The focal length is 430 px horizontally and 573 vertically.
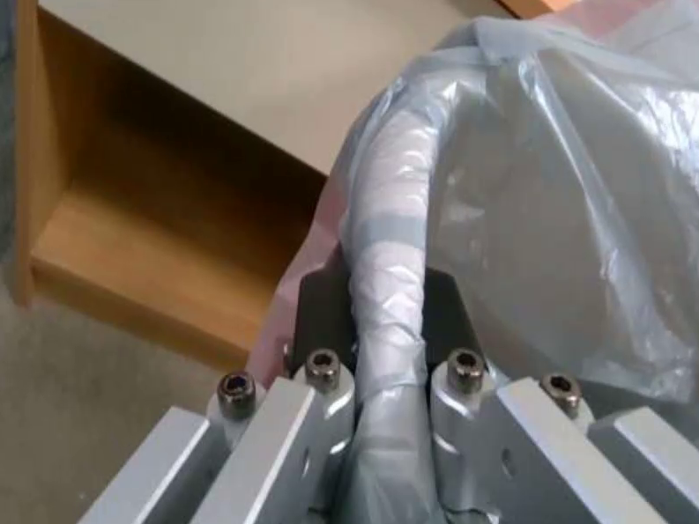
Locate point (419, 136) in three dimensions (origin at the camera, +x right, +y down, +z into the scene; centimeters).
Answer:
(1.9, -2.6, 11.9)

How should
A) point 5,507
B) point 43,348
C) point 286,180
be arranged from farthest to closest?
point 286,180 → point 43,348 → point 5,507

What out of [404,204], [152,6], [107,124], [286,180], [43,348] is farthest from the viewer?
[286,180]

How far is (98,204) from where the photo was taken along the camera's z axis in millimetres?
457

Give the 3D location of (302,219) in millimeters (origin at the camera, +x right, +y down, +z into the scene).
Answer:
(-69, -46, 625)

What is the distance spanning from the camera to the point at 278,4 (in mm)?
265

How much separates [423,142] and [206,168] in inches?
19.73

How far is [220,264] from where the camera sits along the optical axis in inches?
20.05

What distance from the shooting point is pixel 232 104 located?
30.6cm

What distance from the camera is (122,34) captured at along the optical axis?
0.911ft

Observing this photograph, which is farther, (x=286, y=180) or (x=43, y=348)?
(x=286, y=180)

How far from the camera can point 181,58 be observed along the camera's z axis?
286 mm

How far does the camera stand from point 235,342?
47.5cm

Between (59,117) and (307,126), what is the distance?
0.231 meters

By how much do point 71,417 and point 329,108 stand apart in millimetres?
343

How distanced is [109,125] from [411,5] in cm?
41.6

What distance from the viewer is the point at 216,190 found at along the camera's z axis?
1.841ft

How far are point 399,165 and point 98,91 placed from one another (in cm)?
46.2

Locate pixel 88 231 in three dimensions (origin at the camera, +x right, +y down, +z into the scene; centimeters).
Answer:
(-27.4, -2.4, 43.8)

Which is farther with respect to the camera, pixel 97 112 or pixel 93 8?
pixel 97 112

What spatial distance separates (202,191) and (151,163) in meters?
0.066

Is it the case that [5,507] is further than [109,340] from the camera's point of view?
No

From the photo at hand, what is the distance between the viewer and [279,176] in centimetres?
64.1
